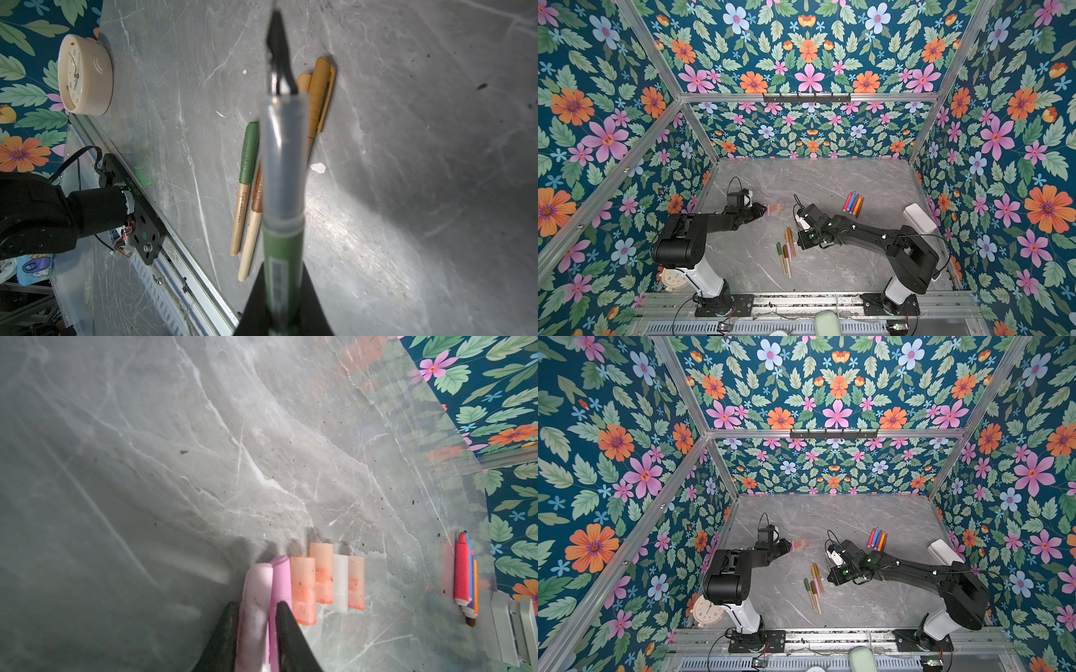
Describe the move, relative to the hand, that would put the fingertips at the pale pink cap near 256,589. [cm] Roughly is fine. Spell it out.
zero centimetres left; one centimetre up; one centimetre forward
